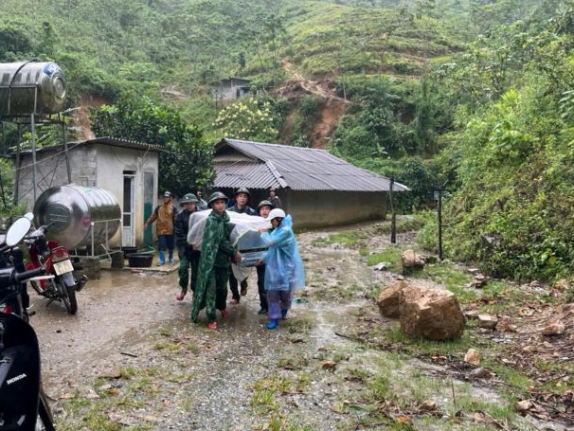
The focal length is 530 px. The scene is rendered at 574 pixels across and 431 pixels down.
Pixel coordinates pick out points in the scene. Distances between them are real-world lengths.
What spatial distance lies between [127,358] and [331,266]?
7534 millimetres

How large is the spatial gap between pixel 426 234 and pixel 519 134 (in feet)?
13.1

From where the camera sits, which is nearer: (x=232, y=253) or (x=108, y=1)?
(x=232, y=253)

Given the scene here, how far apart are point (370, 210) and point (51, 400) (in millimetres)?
21734

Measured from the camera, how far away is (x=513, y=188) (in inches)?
492

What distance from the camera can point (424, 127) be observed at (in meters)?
34.2

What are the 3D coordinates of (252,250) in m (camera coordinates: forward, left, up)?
(7.48, 0.50, -0.50)

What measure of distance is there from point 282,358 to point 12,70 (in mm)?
8509

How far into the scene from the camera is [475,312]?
7.81m

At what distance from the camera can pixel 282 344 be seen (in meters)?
6.50

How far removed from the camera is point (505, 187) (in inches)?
510

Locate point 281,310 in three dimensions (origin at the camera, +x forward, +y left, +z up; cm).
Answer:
(743, 8, -132)

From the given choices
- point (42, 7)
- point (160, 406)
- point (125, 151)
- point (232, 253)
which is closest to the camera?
point (160, 406)

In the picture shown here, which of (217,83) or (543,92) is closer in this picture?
(543,92)

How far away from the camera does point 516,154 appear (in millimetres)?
13117

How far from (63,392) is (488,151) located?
488 inches

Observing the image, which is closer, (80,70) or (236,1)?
(80,70)

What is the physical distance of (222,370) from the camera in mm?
5501

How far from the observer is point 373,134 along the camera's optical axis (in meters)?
34.9

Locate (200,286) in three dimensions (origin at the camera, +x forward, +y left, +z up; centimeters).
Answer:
(706, 117, -95)

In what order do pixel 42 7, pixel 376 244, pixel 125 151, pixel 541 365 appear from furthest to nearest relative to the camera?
pixel 42 7, pixel 376 244, pixel 125 151, pixel 541 365

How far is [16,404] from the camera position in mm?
2664

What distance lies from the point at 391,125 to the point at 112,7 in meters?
28.8
